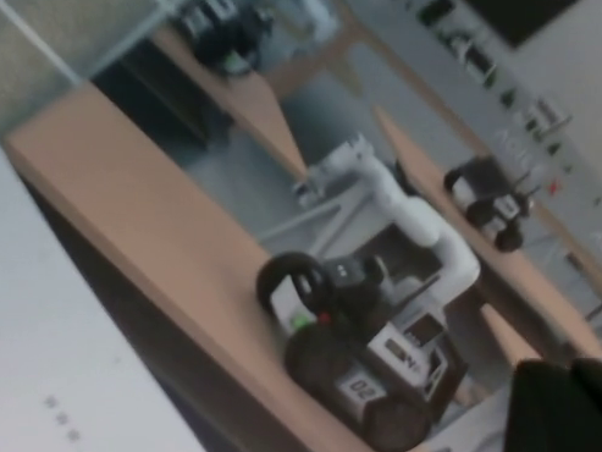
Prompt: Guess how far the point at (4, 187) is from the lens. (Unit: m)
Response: 0.219

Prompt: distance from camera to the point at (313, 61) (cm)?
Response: 22.0

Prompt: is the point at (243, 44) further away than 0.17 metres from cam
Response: yes

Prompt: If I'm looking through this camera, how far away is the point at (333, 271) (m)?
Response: 0.206

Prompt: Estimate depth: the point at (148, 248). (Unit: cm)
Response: 20.9

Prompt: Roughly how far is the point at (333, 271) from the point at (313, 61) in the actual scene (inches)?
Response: 2.5

